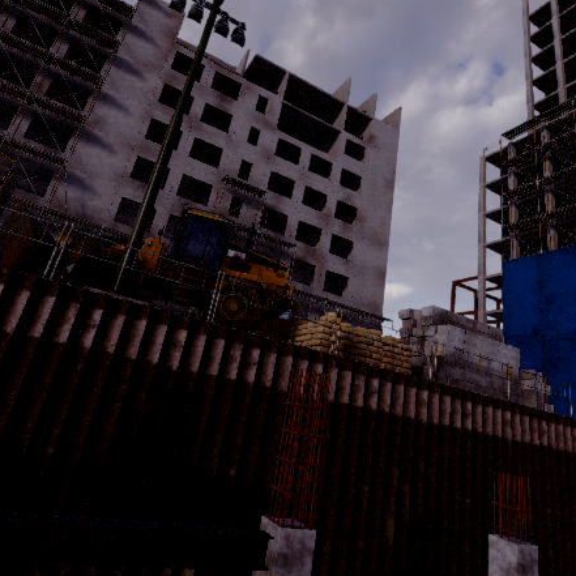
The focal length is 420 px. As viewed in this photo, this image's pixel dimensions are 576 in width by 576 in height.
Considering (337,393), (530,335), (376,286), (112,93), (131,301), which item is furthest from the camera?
(376,286)

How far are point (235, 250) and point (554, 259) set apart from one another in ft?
114

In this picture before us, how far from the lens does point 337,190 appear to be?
44.1 metres

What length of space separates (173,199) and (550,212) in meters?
35.3

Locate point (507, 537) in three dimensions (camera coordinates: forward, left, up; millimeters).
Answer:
(8627, -4182, -4659)

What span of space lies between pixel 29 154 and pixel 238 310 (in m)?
26.7

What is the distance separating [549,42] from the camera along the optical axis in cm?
5447

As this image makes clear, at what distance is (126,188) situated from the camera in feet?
110

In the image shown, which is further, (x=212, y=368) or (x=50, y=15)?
(x=50, y=15)

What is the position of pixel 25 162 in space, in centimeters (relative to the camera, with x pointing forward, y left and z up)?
(3051, 1975, 957)

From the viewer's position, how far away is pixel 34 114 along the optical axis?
31.0 meters

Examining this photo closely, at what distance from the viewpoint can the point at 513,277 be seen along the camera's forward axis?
41.3 meters

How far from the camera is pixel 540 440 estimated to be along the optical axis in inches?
637

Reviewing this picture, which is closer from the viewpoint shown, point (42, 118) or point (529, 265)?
point (42, 118)

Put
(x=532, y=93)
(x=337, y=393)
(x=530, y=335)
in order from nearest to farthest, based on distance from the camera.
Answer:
(x=337, y=393)
(x=530, y=335)
(x=532, y=93)

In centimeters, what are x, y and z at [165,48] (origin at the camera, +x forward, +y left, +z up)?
(3693, 1160, 2268)

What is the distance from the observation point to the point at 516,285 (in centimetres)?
4083

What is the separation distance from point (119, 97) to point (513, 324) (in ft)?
136

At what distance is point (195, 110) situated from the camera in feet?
123

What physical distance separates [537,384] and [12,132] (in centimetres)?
3677

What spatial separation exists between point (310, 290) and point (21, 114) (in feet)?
92.1

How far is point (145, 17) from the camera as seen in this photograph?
120 ft

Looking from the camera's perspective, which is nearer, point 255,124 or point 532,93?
point 255,124
